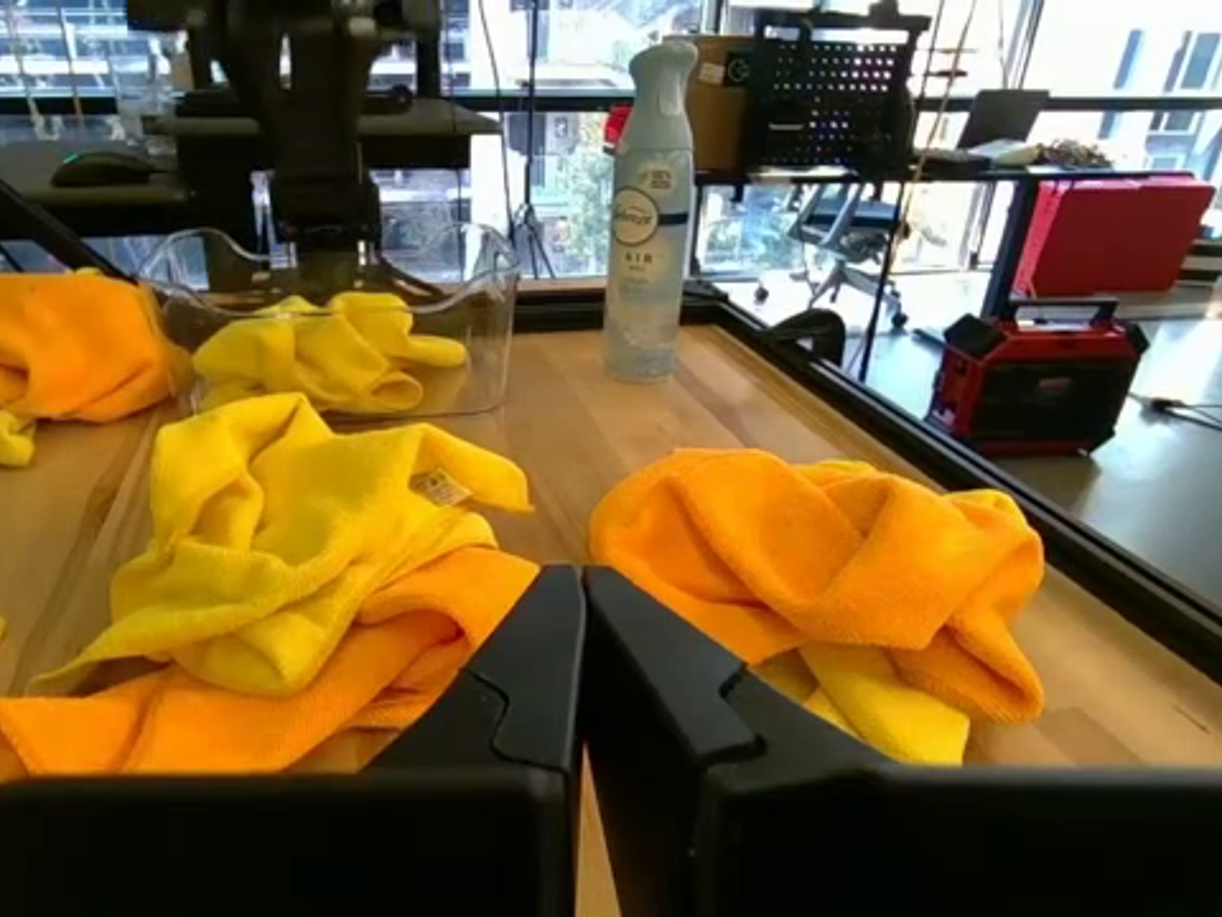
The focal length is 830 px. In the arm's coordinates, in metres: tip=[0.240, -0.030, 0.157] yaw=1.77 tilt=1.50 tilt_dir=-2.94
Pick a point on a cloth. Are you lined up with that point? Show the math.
Cloth: pixel (826, 561)
Spot straight below the gripper: below the image
Error right in the image ≈ 0.122 m
Error up in the image ≈ 0.202 m
Image right, in the arm's axes = (cos(yaw), sin(yaw)) = (cos(1.77), sin(1.77)) = (-0.198, 0.980)
Image up, in the arm's axes = (-sin(yaw), cos(yaw)) = (-0.980, -0.198)
Move = error right * image right + error up * image up = 0.122 * (-0.198, 0.980) + 0.202 * (-0.980, -0.198) = (-0.222, 0.080) m
Goal = tip + move = (0.240, -0.030) + (-0.222, 0.080) = (0.018, 0.050) m
Distance to move = sqrt((-0.222)^2 + 0.080^2) = 0.236 m
Lined up (within 0.02 m)? 0.236 >= 0.02, so no
